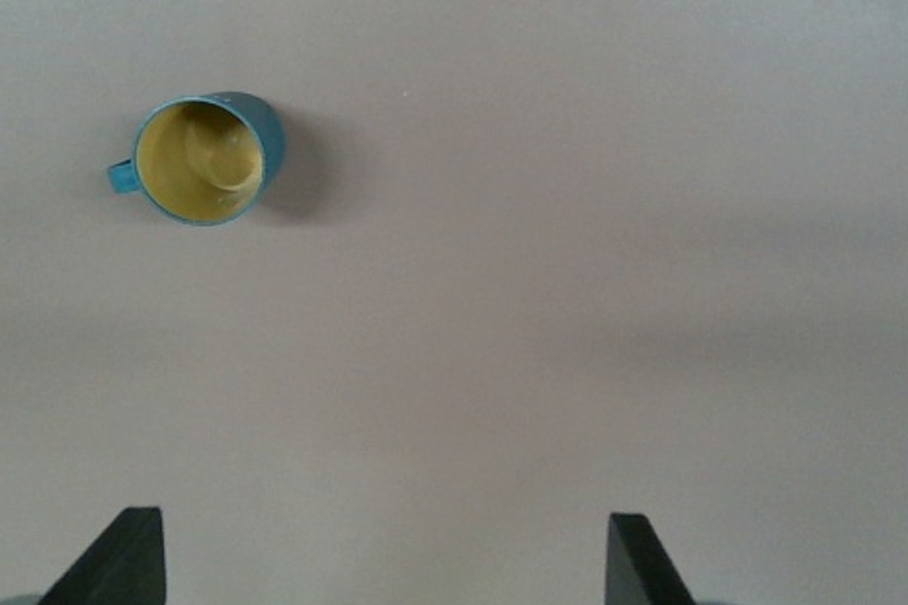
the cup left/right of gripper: left
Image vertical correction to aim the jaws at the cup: up
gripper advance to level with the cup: 41.1 centimetres
